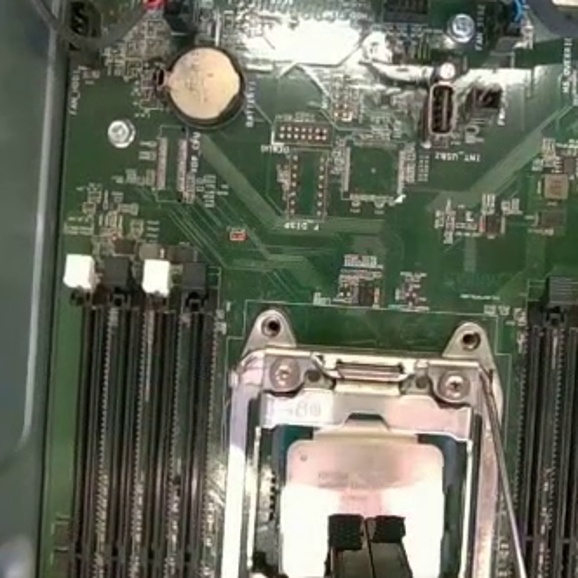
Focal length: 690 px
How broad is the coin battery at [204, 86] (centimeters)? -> That'd be about 2.2cm.
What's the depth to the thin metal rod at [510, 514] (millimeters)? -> I'd say 192mm.
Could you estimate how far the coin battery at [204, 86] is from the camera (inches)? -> That's 7.5in.
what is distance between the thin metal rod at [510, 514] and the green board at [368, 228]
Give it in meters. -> approx 0.089m
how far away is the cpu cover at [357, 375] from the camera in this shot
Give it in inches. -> Looks like 7.4in.
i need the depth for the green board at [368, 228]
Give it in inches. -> I'd say 7.7in.
